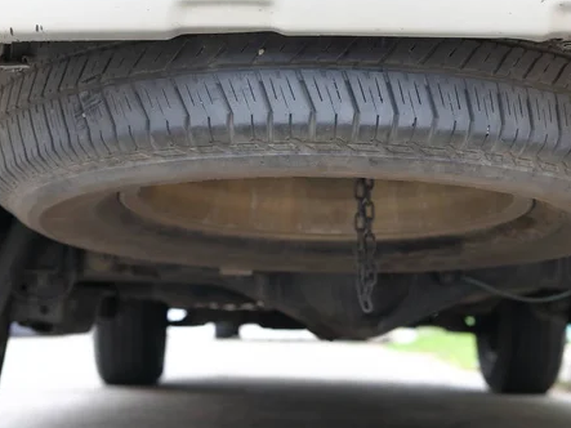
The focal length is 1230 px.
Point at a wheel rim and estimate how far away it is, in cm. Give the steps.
Position in the image: (321, 209)
Edges: (124, 205), (526, 209)
Size in the image = √((526 − 124)² + (209 − 205)²) = 402 px
Physical size ≈ 47.1 cm
Distance from the camera = focal length × physical size ÷ size in the image = 1230 × 47.1 ÷ 402 = 144.1 cm
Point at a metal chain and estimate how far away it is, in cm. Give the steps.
Position in the image: (365, 244)
Edges: (364, 178), (367, 312)
Size in the image = √((367 − 364)² + (312 − 178)²) = 134 px
Physical size ≈ 14.4 cm
Distance from the camera = focal length × physical size ÷ size in the image = 1230 × 14.4 ÷ 134 = 132.2 cm
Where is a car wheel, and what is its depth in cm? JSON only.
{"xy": [322, 132], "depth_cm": 103.8}
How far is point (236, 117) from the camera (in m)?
1.040
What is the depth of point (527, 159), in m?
1.074
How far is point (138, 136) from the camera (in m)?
1.062
